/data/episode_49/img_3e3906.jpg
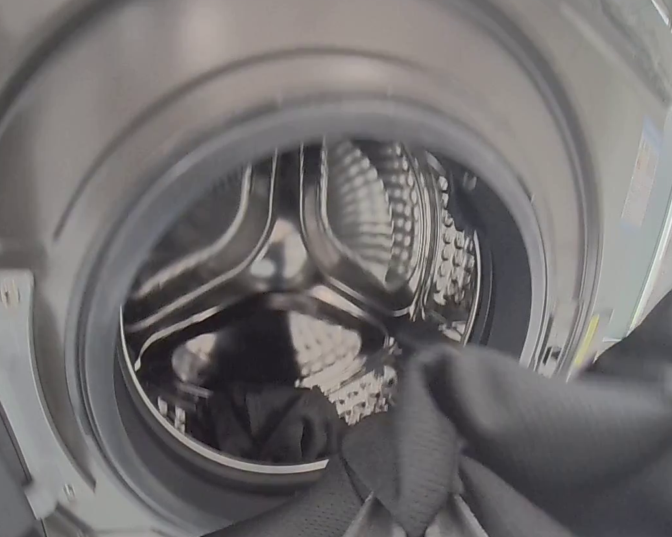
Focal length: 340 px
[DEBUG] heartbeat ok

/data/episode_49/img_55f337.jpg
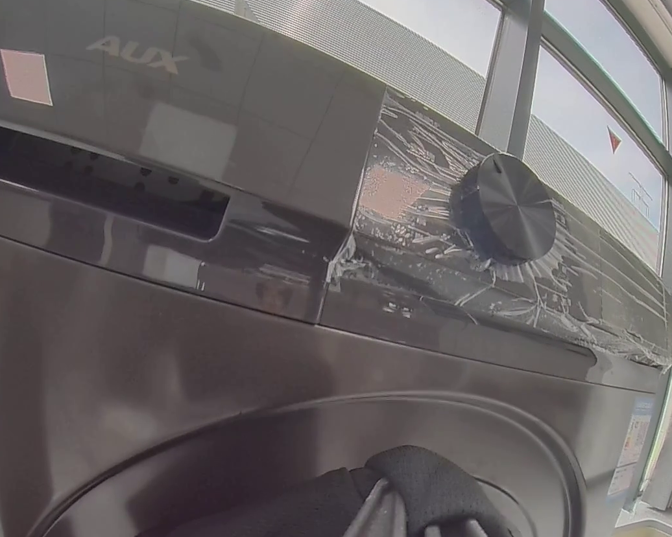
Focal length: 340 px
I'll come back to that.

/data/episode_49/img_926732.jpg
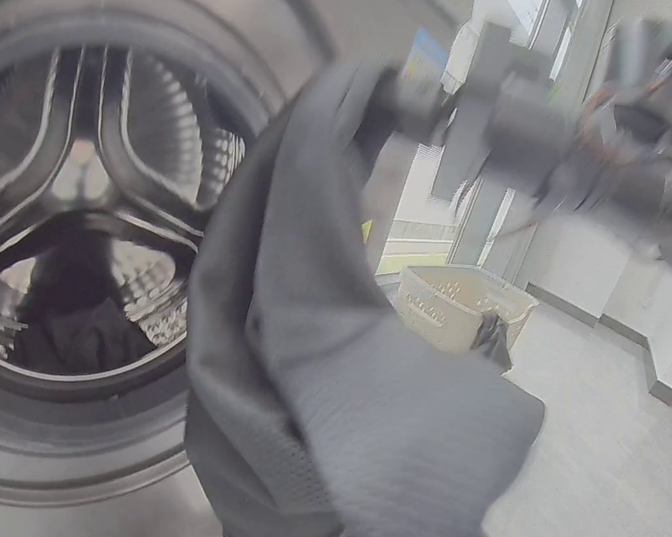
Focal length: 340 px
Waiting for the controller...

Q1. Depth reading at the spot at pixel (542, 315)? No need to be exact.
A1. 1954 millimeters

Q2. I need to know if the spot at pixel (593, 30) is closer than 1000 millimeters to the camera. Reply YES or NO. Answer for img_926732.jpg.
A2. NO

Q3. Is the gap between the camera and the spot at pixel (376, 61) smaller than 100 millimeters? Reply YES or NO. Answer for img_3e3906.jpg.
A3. NO

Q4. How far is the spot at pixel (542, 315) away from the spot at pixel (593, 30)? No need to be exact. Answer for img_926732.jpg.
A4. 1966 millimeters

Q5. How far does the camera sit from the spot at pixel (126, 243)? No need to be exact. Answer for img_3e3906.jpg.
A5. 130 millimeters

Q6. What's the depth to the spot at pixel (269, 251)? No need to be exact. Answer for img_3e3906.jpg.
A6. 439 millimeters

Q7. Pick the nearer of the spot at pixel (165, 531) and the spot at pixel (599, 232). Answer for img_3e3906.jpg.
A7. the spot at pixel (165, 531)

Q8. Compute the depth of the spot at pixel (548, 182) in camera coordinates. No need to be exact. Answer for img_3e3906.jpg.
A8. 205 millimeters

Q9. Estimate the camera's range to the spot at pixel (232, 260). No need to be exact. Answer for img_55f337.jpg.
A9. 127 millimeters

